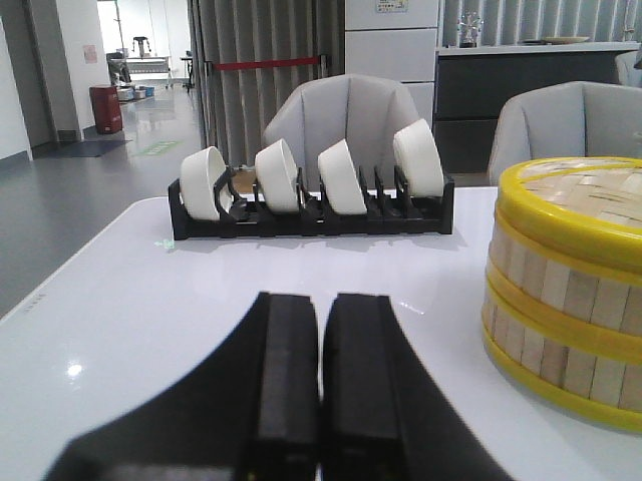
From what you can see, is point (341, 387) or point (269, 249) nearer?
point (341, 387)

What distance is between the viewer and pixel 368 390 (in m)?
0.082

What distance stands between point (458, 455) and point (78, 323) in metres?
0.522

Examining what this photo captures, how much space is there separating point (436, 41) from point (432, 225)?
107.58 inches

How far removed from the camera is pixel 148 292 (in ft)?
1.870

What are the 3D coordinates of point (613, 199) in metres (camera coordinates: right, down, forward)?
(0.204, -0.013, 0.347)

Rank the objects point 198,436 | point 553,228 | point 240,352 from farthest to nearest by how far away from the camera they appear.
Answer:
point 553,228, point 240,352, point 198,436

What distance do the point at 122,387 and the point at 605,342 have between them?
370 millimetres

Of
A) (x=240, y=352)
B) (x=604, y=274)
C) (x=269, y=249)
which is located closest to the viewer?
(x=240, y=352)

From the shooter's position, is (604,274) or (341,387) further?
(604,274)

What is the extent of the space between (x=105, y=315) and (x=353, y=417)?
20.10 inches

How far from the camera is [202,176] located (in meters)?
0.695

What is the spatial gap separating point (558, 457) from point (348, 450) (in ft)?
1.073

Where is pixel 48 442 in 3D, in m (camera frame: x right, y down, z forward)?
(-0.197, 0.161, 0.356)

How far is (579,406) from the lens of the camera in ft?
1.182

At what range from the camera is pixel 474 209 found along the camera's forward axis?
0.806 m

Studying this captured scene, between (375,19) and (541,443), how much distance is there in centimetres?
311.1

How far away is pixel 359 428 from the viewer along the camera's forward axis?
0.073m

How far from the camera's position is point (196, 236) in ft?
2.357

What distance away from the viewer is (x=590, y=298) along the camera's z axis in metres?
0.335

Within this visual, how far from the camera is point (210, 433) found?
0.067 m

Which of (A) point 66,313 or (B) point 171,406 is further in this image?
(A) point 66,313

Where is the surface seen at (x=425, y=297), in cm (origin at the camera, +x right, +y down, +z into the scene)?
(11.4, 8.7, 54.0)
